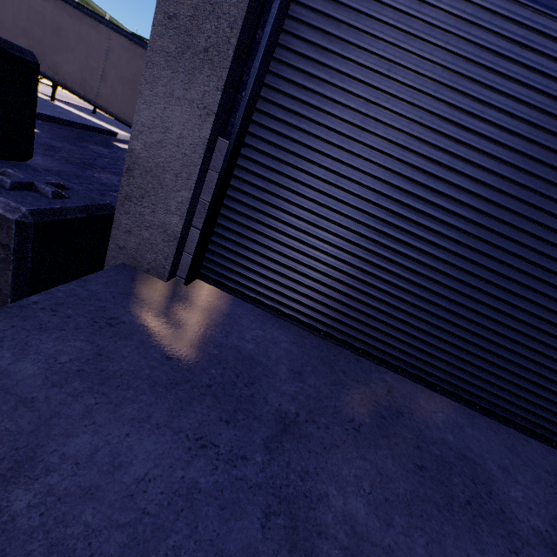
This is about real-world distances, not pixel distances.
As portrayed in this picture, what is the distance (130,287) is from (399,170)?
269cm

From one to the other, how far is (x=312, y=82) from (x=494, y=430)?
3913 mm

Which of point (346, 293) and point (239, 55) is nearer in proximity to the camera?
point (239, 55)

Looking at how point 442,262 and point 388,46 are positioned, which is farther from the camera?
point 442,262

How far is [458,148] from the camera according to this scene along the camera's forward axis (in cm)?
240

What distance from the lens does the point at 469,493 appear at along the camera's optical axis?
2037 millimetres

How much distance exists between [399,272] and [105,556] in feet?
9.18

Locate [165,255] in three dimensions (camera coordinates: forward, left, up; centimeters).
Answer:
(279, 113, 23)

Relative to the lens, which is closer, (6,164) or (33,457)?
(33,457)

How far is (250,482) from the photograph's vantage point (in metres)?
1.49

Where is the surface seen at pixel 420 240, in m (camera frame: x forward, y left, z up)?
(2.69, -1.37, 0.37)

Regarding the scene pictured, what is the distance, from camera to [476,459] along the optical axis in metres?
2.41

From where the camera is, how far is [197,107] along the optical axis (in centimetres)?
232

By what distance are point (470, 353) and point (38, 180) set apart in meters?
4.49

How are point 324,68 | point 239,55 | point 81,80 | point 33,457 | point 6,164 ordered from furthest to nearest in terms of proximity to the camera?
point 81,80 → point 6,164 → point 324,68 → point 239,55 → point 33,457

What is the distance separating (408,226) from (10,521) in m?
3.10

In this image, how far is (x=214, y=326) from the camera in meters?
2.56

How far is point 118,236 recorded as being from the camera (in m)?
2.82

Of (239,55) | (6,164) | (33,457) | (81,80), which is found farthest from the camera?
(81,80)

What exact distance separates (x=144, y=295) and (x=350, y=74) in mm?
2646

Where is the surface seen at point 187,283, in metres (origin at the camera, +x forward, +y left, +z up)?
(2.98, 0.97, -0.05)

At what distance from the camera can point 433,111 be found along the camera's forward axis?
2.35 meters

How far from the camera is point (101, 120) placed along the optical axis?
48.0ft
